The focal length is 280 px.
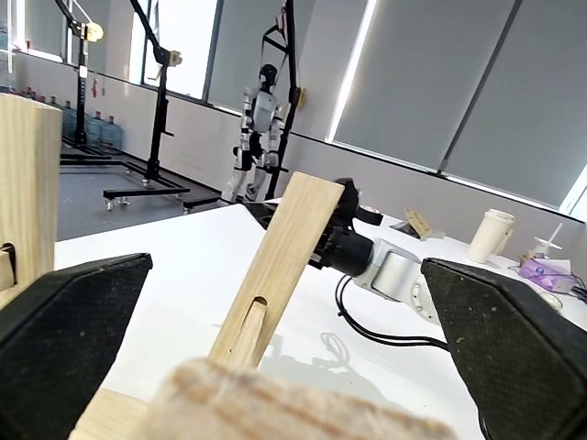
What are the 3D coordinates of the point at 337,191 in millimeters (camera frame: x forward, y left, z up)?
(183, -29, 32)

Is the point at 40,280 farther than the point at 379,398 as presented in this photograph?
No

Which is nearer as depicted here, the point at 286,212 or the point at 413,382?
the point at 286,212

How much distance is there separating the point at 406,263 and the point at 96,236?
49.1cm

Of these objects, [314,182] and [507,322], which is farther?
[314,182]

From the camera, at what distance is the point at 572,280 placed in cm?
90.1

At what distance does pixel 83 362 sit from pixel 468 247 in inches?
46.81

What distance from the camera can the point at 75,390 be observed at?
6.4 cm

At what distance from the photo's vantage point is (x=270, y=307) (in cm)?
19.9

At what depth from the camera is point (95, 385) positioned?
72mm

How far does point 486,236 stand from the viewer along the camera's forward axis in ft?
3.095

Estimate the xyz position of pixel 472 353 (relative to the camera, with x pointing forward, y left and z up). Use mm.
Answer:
(71, -46, -29)

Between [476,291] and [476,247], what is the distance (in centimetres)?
108.7

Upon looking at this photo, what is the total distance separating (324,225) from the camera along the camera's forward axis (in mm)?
179

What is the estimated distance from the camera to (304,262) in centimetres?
18.1

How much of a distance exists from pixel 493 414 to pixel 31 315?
0.100m

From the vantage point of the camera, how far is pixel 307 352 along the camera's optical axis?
0.373m

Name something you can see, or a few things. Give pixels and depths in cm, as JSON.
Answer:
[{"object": "leaning leg", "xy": [276, 266], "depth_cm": 18.8}]
